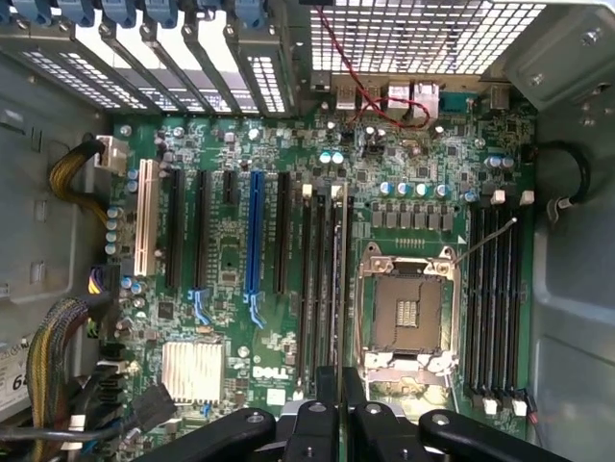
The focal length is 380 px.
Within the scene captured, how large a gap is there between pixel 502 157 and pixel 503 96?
0.147ft

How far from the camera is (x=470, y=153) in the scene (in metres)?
0.284

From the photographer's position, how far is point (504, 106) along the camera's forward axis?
26.0 cm

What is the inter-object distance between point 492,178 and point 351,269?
0.413ft

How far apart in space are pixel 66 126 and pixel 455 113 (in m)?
0.277

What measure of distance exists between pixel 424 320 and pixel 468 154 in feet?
0.424

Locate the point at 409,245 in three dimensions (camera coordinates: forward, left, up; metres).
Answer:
(0.284, -0.077, -0.008)

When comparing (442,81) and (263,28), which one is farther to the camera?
(442,81)

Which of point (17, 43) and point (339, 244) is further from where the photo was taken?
point (339, 244)

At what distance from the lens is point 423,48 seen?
0.707 feet

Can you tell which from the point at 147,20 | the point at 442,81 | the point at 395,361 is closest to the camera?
the point at 147,20

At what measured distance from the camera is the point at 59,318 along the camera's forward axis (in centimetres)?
21.1

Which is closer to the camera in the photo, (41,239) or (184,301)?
(41,239)

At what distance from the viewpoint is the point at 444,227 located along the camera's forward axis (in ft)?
0.908

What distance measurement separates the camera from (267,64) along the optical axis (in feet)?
0.666

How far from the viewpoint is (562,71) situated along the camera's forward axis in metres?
0.195

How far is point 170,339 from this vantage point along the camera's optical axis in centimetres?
28.9

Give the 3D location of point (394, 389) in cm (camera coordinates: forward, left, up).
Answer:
(28.2, -6.6, -11.5)

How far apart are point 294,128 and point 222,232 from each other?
0.317 feet

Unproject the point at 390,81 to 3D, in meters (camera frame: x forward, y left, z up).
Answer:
(0.258, -0.058, 0.106)

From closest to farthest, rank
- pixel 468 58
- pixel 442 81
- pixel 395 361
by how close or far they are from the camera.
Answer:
1. pixel 468 58
2. pixel 442 81
3. pixel 395 361

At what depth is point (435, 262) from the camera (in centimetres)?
28.0

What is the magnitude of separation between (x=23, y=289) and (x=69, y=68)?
13.1 centimetres
